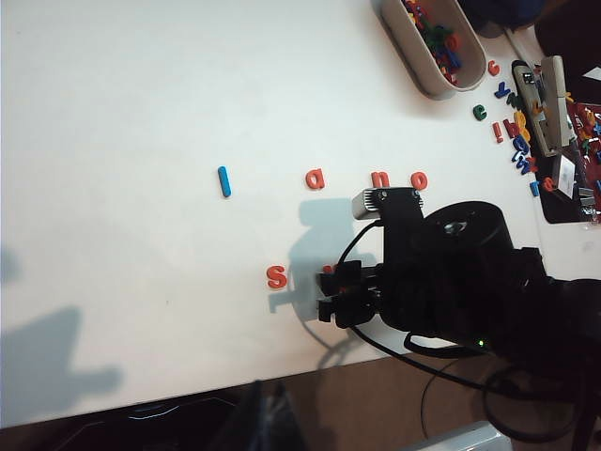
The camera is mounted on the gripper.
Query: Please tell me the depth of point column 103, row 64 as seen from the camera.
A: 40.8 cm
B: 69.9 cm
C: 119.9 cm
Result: A: 40.8 cm
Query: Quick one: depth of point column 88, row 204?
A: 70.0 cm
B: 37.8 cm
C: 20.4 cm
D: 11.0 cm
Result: B: 37.8 cm
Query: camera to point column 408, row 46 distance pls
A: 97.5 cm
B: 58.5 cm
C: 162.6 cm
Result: B: 58.5 cm
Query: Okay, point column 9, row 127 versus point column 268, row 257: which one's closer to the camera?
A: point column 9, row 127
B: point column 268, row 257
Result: A: point column 9, row 127
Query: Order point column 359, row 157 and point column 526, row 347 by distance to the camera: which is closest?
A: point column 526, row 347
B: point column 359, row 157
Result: A: point column 526, row 347
